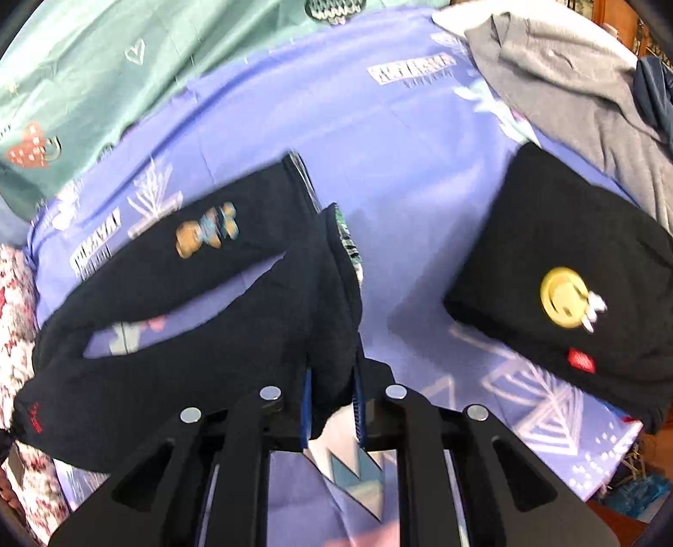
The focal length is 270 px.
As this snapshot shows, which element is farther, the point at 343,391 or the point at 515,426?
the point at 515,426

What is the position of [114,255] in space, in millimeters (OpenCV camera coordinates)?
(-315, -26, 280)

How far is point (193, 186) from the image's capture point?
30.5cm

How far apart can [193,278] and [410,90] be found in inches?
14.88

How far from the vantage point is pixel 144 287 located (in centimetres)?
25.7

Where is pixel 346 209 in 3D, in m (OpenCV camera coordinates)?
(0.010, -0.063, 0.257)

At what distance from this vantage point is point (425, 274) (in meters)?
0.219

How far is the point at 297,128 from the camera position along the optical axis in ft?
1.000

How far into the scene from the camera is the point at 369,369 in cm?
9.5

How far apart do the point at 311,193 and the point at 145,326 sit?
25.2 centimetres

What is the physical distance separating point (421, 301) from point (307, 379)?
147mm

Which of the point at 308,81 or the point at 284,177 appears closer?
the point at 284,177

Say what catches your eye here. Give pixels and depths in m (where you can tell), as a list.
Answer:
- folded black garment [568,273]
- bedsheet [338,113]: 0.306 m

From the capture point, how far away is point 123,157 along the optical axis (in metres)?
0.357

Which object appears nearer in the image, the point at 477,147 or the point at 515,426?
the point at 515,426

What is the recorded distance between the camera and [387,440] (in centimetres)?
6.6

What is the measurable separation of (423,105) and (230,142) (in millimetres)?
268

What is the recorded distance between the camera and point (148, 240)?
28.0cm
